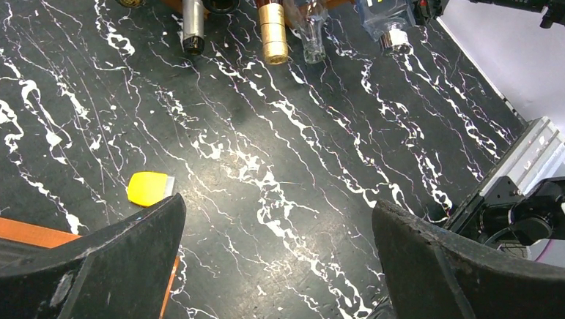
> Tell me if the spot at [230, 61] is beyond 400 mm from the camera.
Yep.
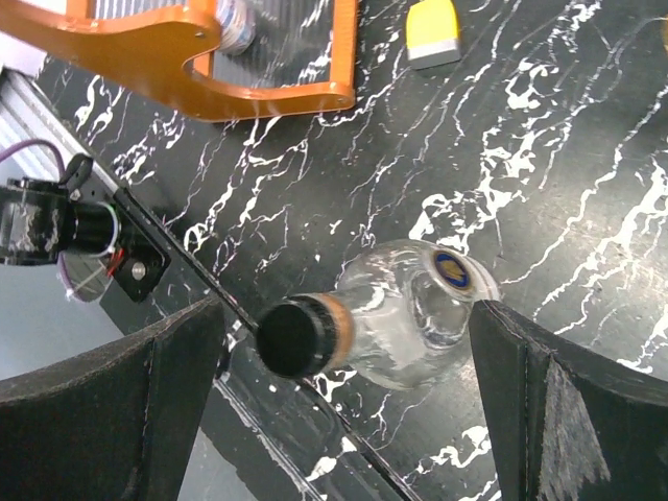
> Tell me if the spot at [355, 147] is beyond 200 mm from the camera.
Yep.
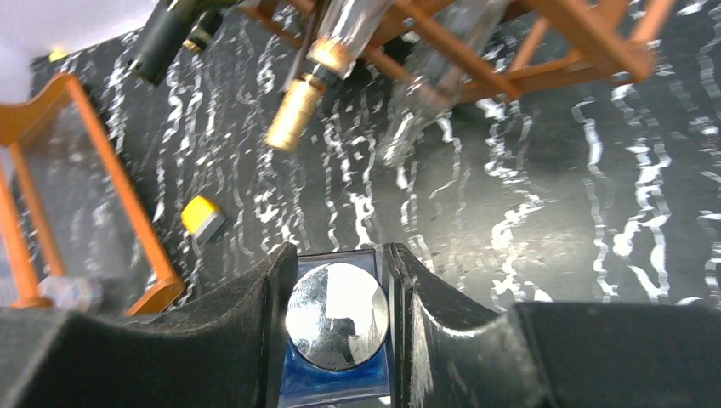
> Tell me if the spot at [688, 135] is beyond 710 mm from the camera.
Nope.
